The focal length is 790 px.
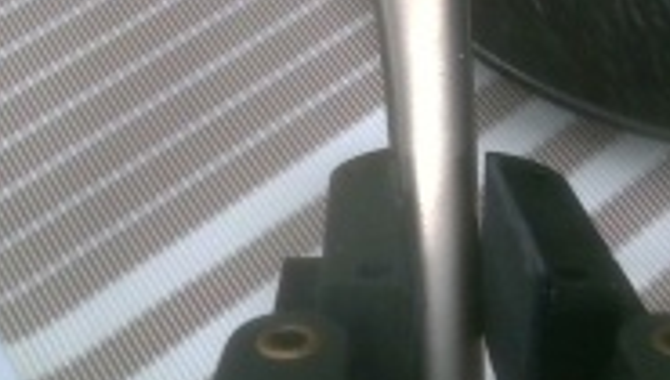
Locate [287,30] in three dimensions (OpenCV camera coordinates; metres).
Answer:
(-0.013, -0.045, 0.222)

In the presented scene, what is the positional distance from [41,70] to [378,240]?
0.164 metres

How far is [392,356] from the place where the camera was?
7.9cm

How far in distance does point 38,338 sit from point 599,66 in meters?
0.155

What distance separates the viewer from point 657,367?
6.8 cm

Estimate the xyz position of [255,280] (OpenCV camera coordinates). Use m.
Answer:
(-0.020, 0.023, 0.199)

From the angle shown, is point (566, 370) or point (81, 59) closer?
point (566, 370)

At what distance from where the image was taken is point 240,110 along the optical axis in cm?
21.5

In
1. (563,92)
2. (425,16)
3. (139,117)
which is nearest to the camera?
(425,16)

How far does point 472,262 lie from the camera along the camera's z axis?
9.2 centimetres

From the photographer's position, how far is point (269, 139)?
0.695 feet

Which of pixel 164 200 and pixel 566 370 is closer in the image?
pixel 566 370

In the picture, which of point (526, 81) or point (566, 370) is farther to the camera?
point (526, 81)

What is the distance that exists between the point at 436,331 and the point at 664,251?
0.434 feet

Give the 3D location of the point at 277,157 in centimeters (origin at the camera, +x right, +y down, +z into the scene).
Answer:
(-1.5, -0.9, 21.0)

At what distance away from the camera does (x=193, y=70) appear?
219mm

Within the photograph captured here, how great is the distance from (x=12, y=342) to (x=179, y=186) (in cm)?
5.5

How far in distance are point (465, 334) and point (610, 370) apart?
20 millimetres

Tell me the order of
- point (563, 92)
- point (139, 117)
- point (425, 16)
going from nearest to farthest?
point (425, 16) < point (563, 92) < point (139, 117)

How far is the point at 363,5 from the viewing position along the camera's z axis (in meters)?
0.225

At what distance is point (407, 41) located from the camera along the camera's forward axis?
0.315ft

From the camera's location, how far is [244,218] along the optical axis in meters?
0.204

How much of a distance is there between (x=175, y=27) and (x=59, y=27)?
33 millimetres
